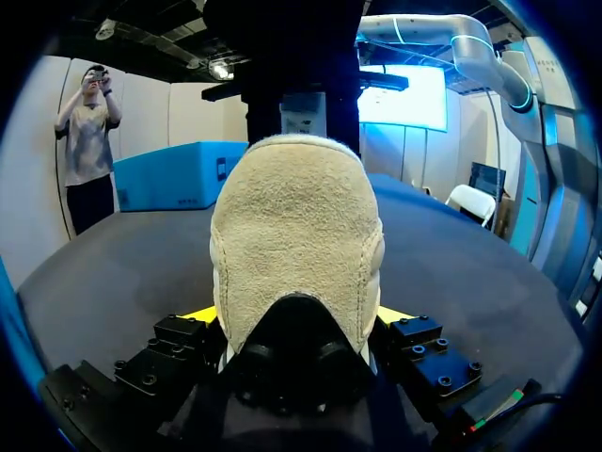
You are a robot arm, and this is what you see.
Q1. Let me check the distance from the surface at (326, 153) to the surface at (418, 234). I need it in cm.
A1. 28.8

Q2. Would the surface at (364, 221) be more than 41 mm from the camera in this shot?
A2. yep

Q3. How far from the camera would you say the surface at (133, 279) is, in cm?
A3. 15.9

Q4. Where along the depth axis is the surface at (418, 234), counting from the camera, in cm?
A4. 28.7

